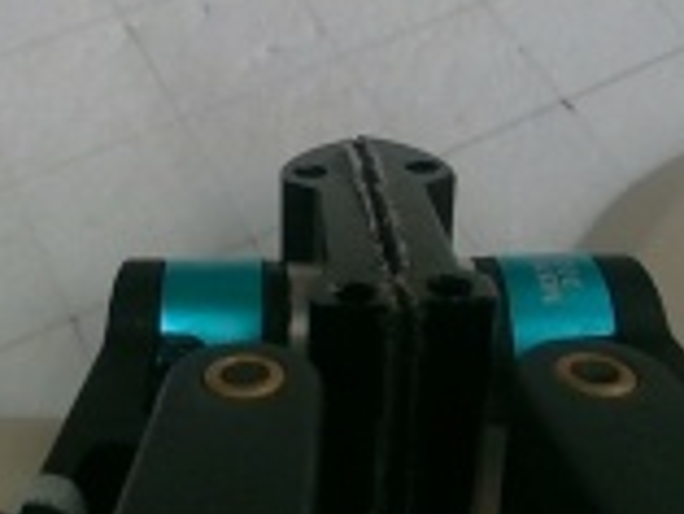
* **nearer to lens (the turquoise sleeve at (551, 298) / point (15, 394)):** The turquoise sleeve at (551, 298).
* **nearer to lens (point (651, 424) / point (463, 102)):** Point (651, 424).
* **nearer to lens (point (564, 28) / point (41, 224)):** Point (41, 224).
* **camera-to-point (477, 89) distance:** 12.7 cm.
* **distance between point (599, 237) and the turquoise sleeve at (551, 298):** 3.2 cm.
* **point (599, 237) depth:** 10.7 cm.
